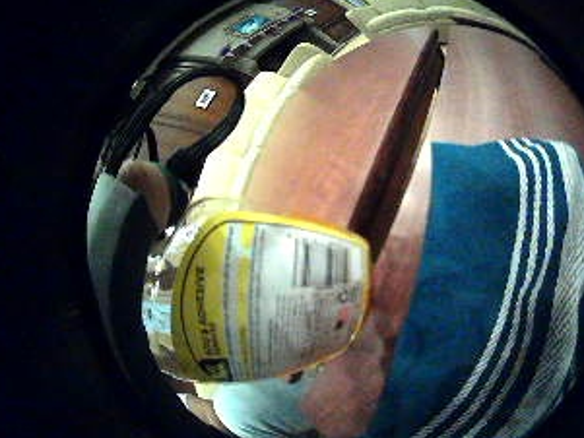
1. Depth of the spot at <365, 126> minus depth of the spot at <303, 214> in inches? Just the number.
-2.2
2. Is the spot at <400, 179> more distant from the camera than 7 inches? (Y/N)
N
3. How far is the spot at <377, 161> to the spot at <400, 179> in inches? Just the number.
1.0
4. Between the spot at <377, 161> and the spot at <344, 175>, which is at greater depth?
spot at <344, 175>
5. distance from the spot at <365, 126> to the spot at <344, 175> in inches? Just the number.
2.3
